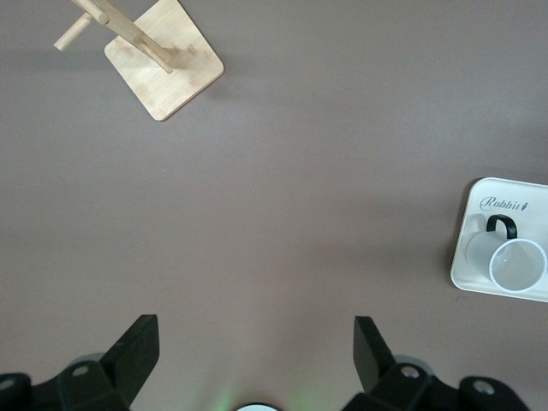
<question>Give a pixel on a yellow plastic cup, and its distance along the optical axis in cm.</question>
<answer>This image doesn't seem to have a yellow plastic cup in it.</answer>
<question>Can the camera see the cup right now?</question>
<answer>Yes</answer>
